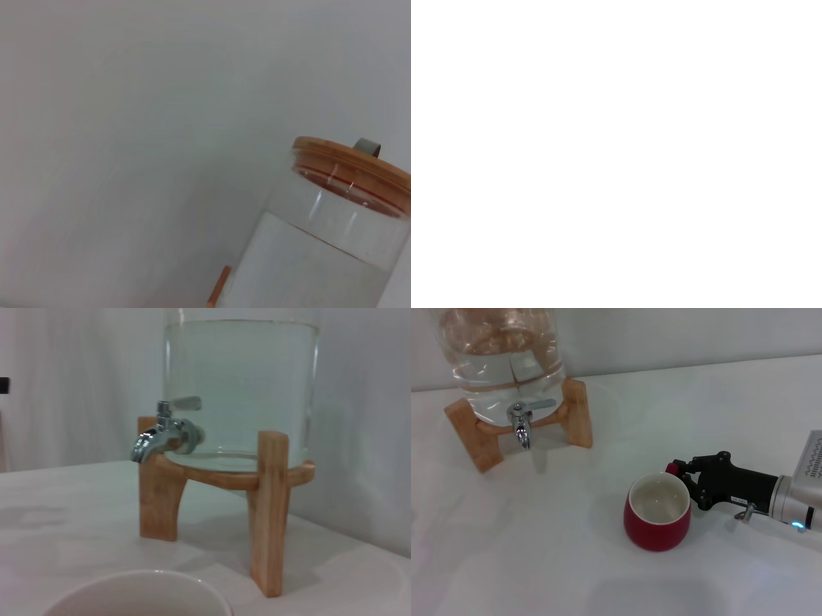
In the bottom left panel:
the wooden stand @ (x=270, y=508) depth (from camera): 0.32 m
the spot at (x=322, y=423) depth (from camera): 0.50 m
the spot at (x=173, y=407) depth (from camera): 0.33 m
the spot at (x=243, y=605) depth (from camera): 0.33 m
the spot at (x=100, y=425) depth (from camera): 1.03 m
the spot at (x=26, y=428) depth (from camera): 1.57 m
